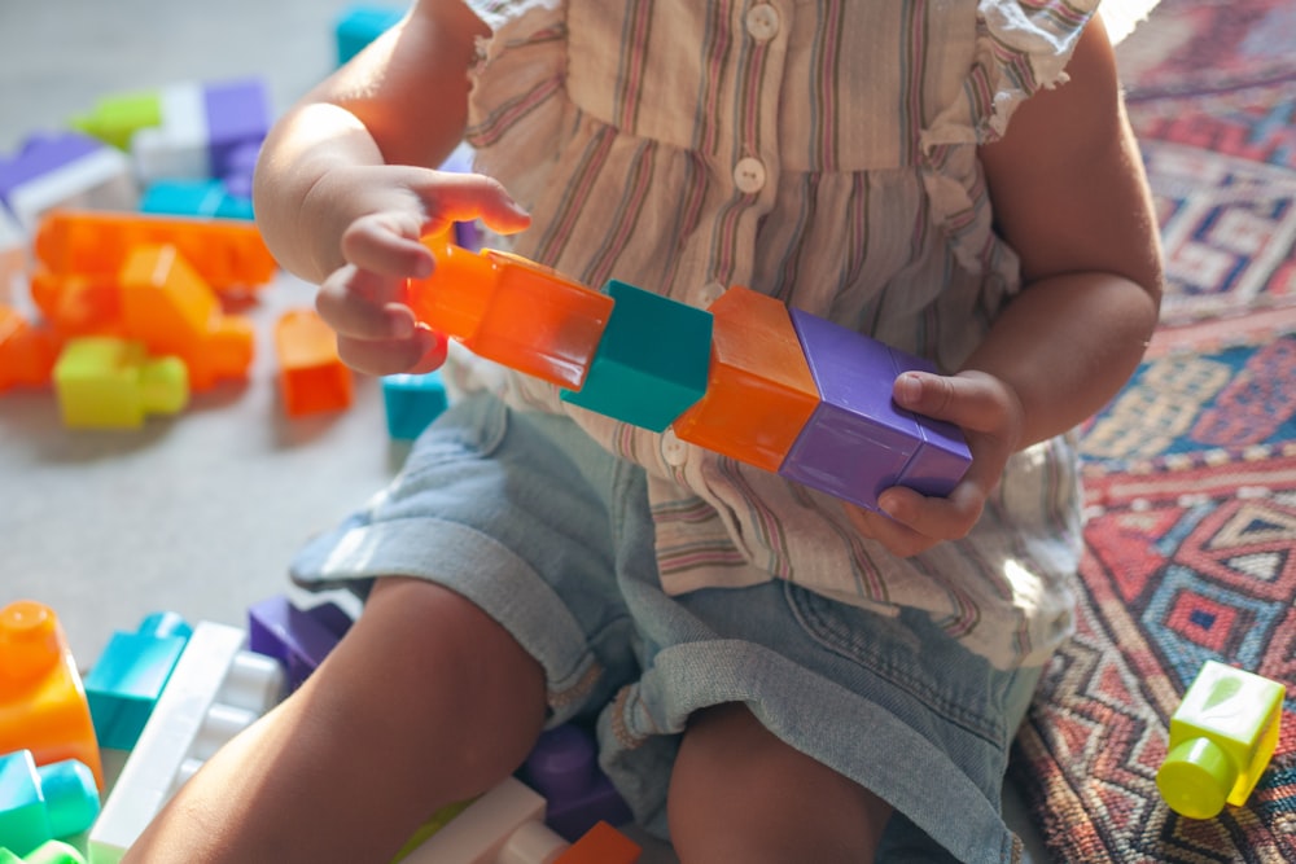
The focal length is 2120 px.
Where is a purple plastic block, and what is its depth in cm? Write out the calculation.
Position in the image: (865, 421)
Endpoints: (792, 310), (927, 494)
Span in pixels = sqrt((927 - 792)**2 + (494 - 310)**2) = 228 px
Physical span ~ 6.8 cm
Distance = focal length * physical span / span in pixels = 2120 * 6.8 / 228 = 63.2 cm
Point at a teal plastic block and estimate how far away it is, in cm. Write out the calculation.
Position in the image: (647, 359)
Endpoints: (616, 417), (678, 303)
Span in pixels = sqrt((678 - 616)**2 + (417 - 303)**2) = 130 px
Physical span ~ 3.6 cm
Distance = focal length * physical span / span in pixels = 2120 * 3.6 / 130 = 58.7 cm
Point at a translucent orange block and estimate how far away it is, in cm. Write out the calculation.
Position in the image: (128, 231)
Endpoints: (38, 236), (274, 259)
Span in pixels = sqrt((274 - 38)**2 + (259 - 236)**2) = 237 px
Physical span ~ 11.1 cm
Distance = focal length * physical span / span in pixels = 2120 * 11.1 / 237 = 99.3 cm
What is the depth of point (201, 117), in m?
1.10
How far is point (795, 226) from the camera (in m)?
0.71
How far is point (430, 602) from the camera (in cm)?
72.0
